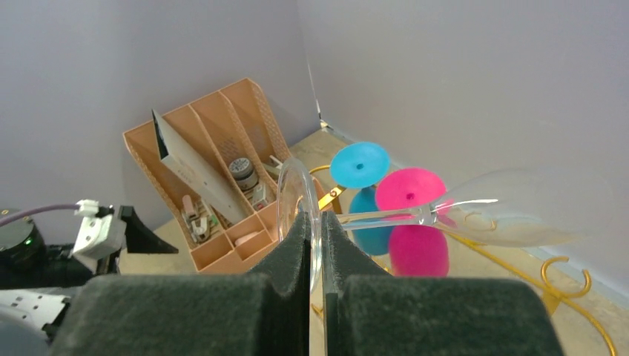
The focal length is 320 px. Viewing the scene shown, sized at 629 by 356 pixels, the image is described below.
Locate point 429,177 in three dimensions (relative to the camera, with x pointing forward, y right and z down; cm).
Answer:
(35.8, 12.1, -0.6)

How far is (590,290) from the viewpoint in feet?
1.86

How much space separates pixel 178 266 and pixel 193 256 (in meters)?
0.13

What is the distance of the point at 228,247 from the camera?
72.5 cm

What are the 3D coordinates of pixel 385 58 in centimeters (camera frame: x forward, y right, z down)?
(69.9, 14.1, -27.2)

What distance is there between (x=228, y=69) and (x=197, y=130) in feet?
0.59

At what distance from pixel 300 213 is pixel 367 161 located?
0.906 feet

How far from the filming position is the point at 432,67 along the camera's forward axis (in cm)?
61.1

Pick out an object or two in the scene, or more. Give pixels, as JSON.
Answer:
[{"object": "clear wine glass", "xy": [512, 215]}]

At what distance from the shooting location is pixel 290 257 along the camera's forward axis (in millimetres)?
89

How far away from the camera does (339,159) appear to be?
16.28 inches

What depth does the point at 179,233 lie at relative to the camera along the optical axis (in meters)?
0.85

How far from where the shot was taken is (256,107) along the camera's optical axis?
0.87 m

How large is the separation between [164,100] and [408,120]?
1.925 ft

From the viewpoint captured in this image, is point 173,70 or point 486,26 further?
point 173,70

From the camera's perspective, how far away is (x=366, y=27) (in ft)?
2.27

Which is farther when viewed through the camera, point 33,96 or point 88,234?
point 33,96

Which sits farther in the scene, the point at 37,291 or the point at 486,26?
the point at 37,291
